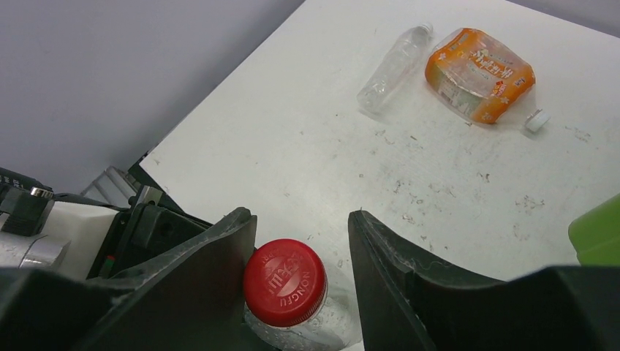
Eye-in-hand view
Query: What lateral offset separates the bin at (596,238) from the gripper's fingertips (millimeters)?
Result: right: 347
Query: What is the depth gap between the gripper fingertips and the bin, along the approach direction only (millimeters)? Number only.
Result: 100
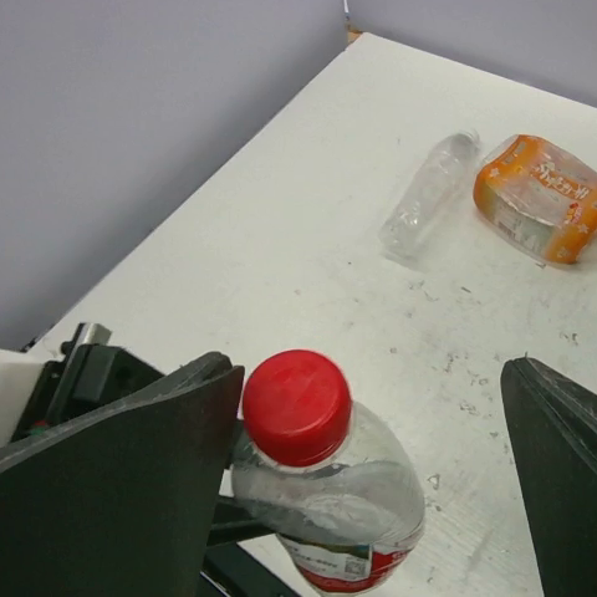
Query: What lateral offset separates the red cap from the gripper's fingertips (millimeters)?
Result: left: 20
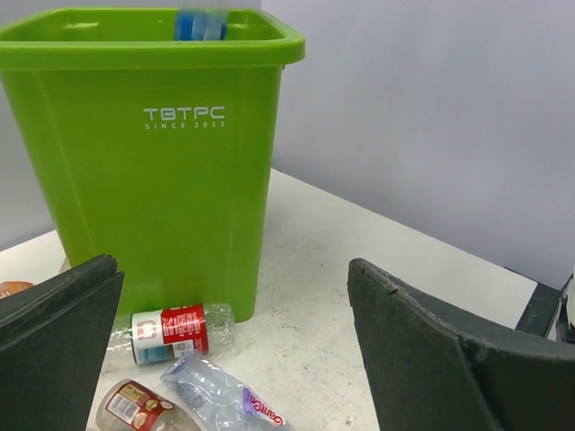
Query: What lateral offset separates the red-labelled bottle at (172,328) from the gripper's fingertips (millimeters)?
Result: left: 85
